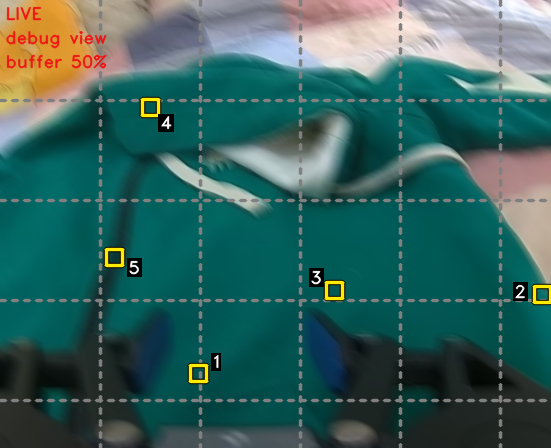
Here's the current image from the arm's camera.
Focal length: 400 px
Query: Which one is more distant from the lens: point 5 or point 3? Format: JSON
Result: {"value": "point 5"}
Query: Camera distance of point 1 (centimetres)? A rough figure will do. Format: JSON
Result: {"value_cm": 20}
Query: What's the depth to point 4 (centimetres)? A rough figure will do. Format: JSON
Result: {"value_cm": 40}
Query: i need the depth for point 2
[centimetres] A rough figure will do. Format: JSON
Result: {"value_cm": 16}
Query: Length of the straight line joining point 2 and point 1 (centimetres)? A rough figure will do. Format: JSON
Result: {"value_cm": 18}
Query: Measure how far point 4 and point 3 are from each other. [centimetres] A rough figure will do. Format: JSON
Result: {"value_cm": 29}
